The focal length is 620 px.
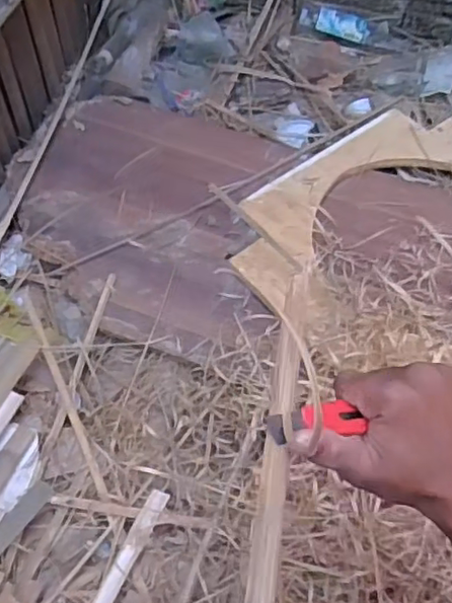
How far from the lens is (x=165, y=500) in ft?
2.37

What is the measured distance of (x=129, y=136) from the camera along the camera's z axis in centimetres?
103.2

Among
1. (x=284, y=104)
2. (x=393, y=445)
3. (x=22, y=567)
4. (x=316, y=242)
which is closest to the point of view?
(x=393, y=445)

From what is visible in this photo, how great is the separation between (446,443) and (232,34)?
3.431 feet

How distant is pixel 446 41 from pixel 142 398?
2.986ft

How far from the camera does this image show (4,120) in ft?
3.25

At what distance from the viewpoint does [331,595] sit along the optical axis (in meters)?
0.64

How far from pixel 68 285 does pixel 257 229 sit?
11.29 inches

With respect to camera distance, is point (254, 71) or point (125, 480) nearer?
point (125, 480)

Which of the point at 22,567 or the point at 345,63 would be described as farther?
the point at 345,63

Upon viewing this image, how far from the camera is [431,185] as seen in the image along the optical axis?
39.19 inches

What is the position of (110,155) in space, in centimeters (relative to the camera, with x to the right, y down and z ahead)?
(-18.7, -23.7, 100.8)

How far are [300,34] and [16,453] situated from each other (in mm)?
935

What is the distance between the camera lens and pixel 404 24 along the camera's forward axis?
1.22 m

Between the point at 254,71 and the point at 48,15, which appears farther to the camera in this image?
the point at 254,71

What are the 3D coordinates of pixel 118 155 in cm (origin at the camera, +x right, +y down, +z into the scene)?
(-17.5, -23.7, 100.9)

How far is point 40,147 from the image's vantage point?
1.01m

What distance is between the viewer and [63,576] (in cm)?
70.3

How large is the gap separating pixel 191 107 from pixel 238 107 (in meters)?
0.08

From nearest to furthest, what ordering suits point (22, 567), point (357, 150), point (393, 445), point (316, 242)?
point (393, 445) < point (22, 567) < point (316, 242) < point (357, 150)

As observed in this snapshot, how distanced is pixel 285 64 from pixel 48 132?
0.46 metres

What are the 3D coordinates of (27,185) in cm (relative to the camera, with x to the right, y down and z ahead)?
(-31.1, -18.2, 97.0)

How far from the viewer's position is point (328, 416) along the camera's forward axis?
366 mm
